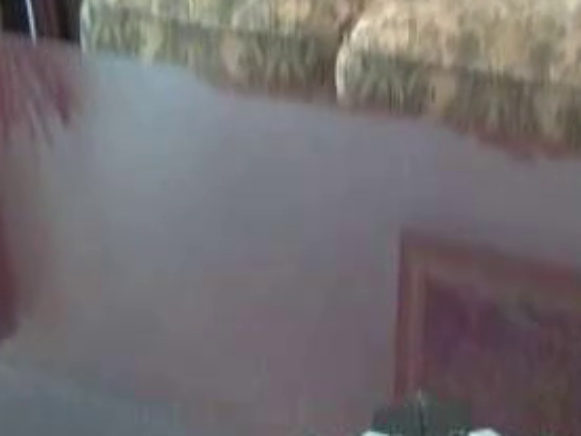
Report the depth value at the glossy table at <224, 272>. Close to 54.7 centimetres.
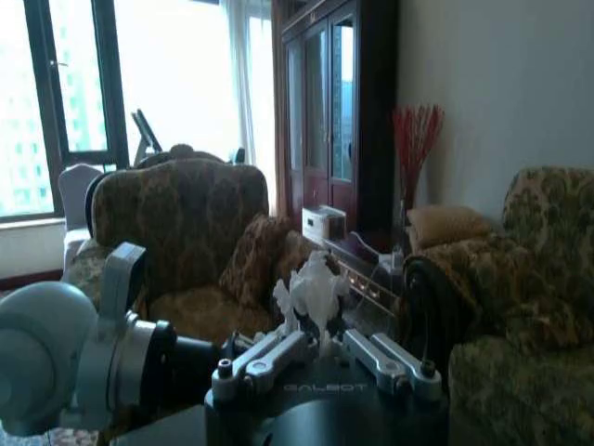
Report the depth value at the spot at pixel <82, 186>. Close to 290.5 centimetres.
